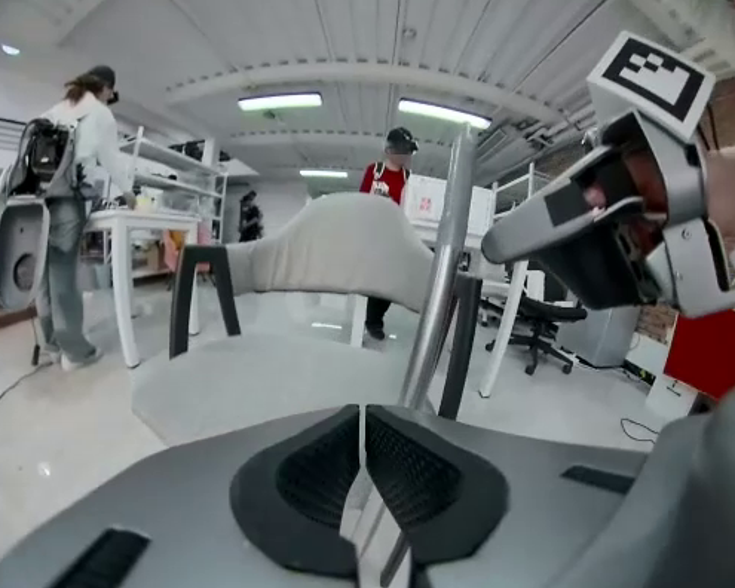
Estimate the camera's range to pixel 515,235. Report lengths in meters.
approximately 0.138 meters
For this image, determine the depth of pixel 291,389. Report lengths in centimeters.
approximately 30.7 centimeters
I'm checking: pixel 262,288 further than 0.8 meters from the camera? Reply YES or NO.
NO
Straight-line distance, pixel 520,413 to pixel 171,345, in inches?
approximately 53.8 inches
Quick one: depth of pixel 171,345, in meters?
approximately 0.329 meters
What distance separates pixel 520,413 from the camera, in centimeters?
approximately 91.5 centimeters
